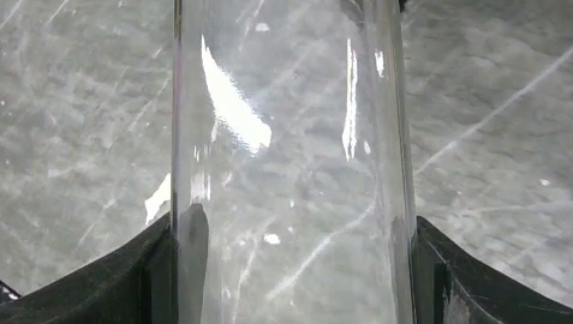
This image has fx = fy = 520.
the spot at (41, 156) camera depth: 39.6 centimetres
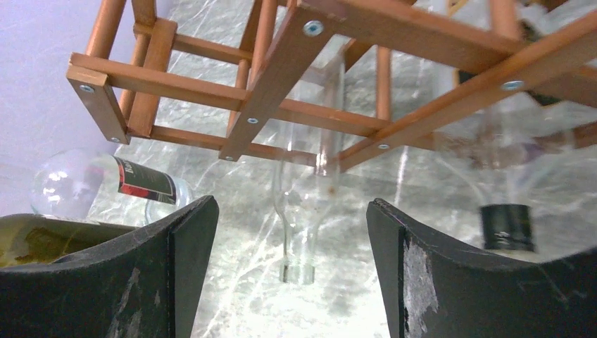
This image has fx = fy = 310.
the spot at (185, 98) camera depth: 21.0 centimetres
